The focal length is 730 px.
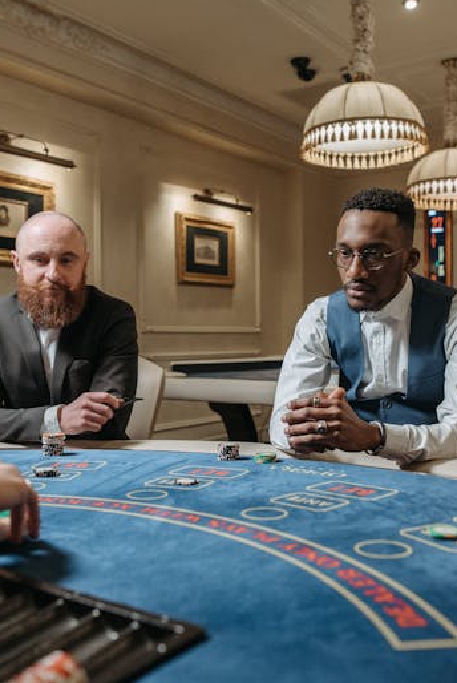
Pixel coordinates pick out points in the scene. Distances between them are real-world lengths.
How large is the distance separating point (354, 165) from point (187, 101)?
202 cm

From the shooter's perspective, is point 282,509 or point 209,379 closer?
point 282,509

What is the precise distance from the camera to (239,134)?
6594 mm

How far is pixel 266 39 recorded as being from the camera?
17.0 ft

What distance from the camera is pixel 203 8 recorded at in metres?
4.69

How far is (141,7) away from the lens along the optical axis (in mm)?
4674

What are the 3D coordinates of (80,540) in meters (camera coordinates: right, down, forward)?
(-0.22, 0.29, 1.07)

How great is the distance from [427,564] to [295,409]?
2.57ft

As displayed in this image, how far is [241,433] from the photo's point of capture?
387 centimetres

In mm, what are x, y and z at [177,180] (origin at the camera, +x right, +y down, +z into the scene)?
(-444, -1403, 6337)

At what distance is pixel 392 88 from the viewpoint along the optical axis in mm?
3789

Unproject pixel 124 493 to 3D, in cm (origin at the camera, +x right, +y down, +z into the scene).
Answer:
(-20, 29, 137)

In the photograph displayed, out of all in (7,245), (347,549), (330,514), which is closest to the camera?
(347,549)

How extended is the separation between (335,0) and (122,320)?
3.11 m

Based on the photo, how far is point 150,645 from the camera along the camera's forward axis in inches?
27.7

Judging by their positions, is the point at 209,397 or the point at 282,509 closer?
the point at 282,509

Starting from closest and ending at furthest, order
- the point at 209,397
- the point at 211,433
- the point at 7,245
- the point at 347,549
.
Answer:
1. the point at 347,549
2. the point at 209,397
3. the point at 7,245
4. the point at 211,433

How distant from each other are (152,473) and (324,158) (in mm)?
3409

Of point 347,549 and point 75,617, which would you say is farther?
point 347,549

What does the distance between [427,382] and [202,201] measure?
4.73 metres

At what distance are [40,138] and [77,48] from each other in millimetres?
660

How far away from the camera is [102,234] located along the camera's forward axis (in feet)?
18.3

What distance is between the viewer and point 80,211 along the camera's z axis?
17.7ft
